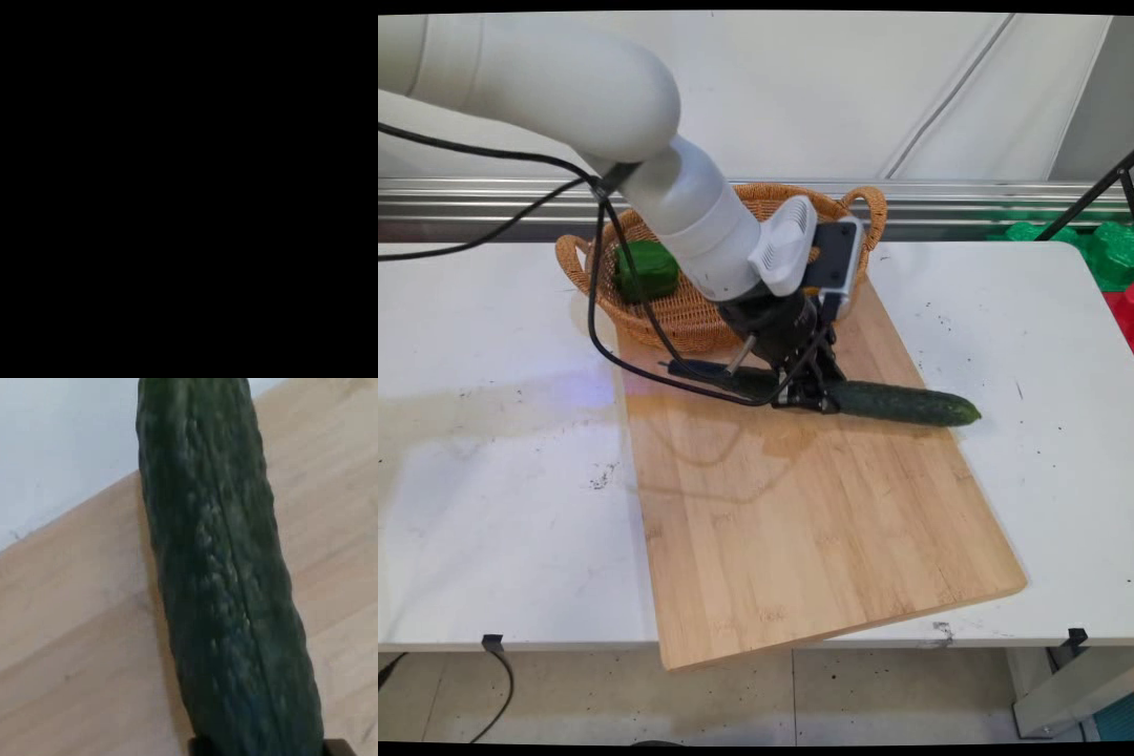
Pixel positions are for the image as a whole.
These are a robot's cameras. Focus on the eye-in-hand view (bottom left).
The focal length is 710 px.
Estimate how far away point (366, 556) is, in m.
0.264
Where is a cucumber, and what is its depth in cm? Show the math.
Location: (232, 609)
Opposite edges: (172, 647), (300, 619)
Size in pixels = sqrt((300 - 172)^2 + (647 - 619)^2) = 131 px
Physical size ≈ 3.3 cm
Depth = focal length * physical size / size in pixels = 710 * 3.3 / 131 = 17.9 cm
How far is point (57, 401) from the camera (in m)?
0.317
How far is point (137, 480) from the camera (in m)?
0.287
